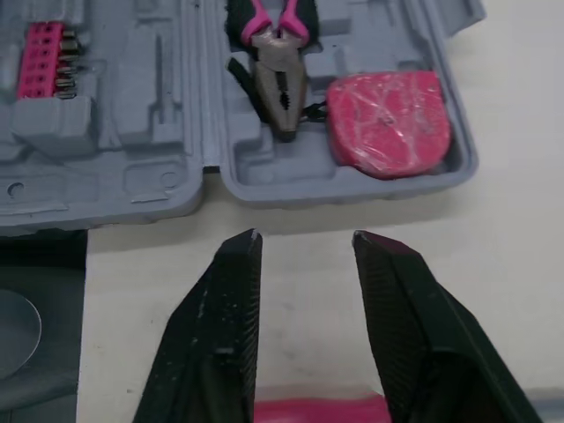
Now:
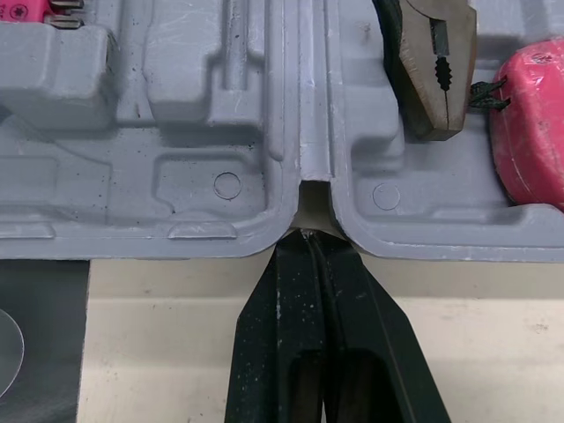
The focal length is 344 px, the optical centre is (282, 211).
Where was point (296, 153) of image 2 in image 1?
[200, 152]
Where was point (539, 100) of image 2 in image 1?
[339, 110]
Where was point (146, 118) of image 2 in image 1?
[116, 144]
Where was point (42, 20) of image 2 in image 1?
[52, 95]
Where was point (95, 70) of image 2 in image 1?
[85, 120]
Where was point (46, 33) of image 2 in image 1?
[55, 102]
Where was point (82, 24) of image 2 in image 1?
[75, 95]
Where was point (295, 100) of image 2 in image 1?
[199, 124]
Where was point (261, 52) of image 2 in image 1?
[179, 100]
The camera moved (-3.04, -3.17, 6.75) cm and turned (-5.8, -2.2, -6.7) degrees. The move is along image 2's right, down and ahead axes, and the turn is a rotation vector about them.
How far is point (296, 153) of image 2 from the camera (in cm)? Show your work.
Match in image 1: (200, 152)
Lens distortion: small
Corrected for the turn = (200, 152) rotated by (5.8, 2.2, 6.7) degrees = (222, 107)
Shift in x = 222 - 296 = -74 px
Pixels from centre = 222 - 282 = -60 px
Depth = (focal length * move right - pixels from centre * move ahead) / shift = (344 * (-3.04) - (-60) * 6.75) / (-74) = (-1045.76 - (-405)) / (-74) = -640.76 / (-74) = 8.7 cm
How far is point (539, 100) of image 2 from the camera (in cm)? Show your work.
Match in image 1: (339, 110)
Lens distortion: too large to triangulate
Estimated depth ~ 9.3 cm
